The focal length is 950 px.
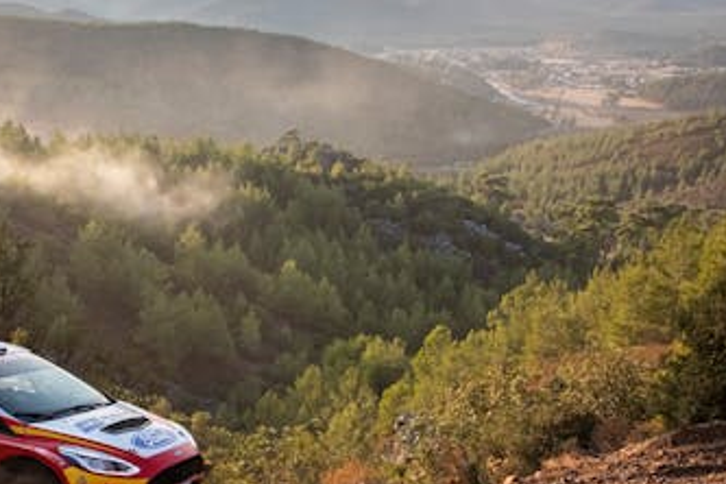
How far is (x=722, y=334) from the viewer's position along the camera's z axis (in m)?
11.6

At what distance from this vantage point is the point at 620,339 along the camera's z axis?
29064 millimetres

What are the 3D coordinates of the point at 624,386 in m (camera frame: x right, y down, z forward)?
(3.30, 1.89, 12.74)

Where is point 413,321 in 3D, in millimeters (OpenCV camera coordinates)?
(3626, 6172, 73690)

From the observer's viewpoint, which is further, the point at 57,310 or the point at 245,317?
the point at 245,317

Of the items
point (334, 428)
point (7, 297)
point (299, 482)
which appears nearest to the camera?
point (299, 482)

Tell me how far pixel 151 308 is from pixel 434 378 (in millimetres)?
23388

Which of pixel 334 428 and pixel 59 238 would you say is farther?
pixel 59 238

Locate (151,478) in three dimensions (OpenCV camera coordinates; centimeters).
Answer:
(-185, 208, 807)

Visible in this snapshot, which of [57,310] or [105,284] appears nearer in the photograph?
[57,310]

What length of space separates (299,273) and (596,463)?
2504 inches

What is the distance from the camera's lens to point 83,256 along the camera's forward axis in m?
59.4

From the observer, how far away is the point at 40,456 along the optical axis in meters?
8.02

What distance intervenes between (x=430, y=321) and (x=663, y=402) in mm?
64343

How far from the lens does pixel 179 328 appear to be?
57.8 m

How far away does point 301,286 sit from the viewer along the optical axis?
7260 cm

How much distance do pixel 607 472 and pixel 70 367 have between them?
1570cm

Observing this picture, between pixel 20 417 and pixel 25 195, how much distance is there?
63.6 meters

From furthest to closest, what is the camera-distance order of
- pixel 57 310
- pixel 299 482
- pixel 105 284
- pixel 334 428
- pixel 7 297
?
pixel 105 284
pixel 57 310
pixel 334 428
pixel 7 297
pixel 299 482

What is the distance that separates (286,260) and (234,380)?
2005cm

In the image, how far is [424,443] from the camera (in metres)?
15.0

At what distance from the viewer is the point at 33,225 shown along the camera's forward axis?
64250 mm

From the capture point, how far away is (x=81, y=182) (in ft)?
251
